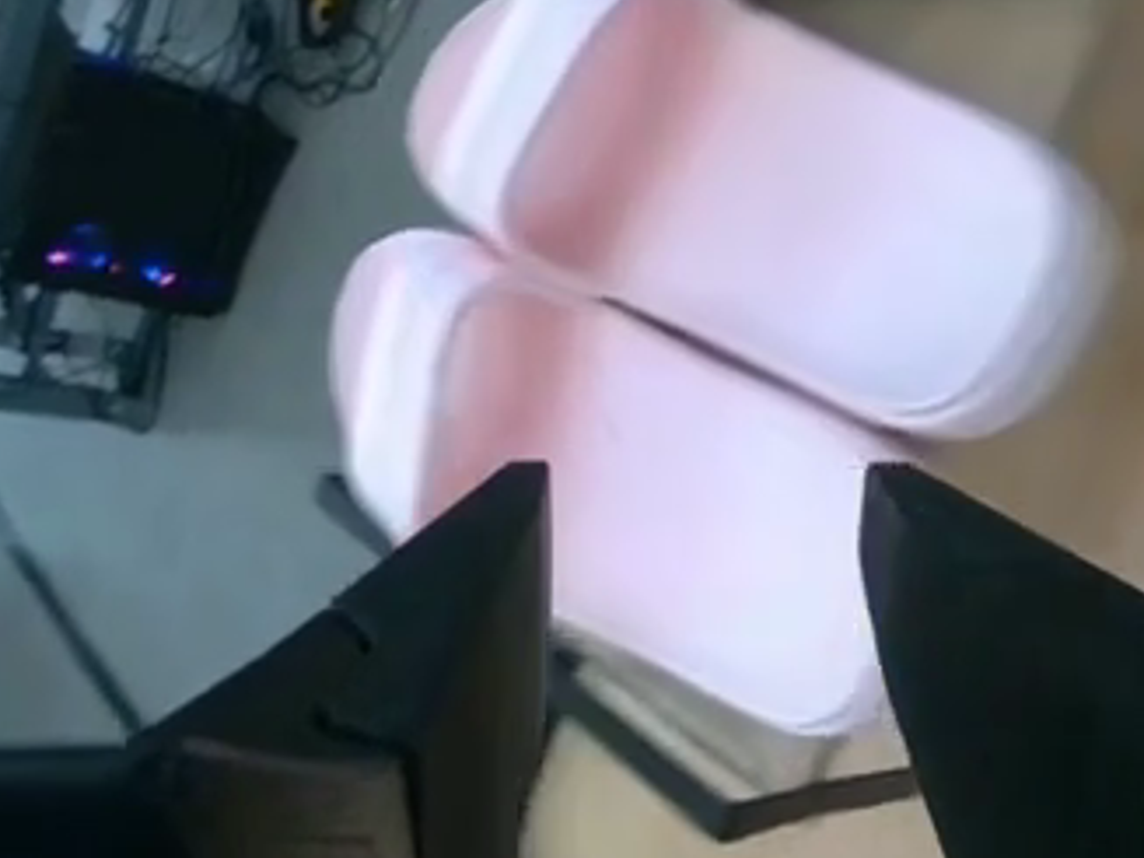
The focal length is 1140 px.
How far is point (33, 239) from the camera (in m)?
2.24
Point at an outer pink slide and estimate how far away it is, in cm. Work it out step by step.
Position in the image: (697, 162)
Edges: (693, 335), (830, 47)
Apparent size = √((830 - 693)² + (335 - 47)²) = 319 px
Actual size ≈ 8.4 cm
Distance from the camera = focal length × actual size / apparent size = 1140 × 8.4 / 319 = 30.0 cm
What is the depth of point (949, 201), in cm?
26.3
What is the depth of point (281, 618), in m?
2.21
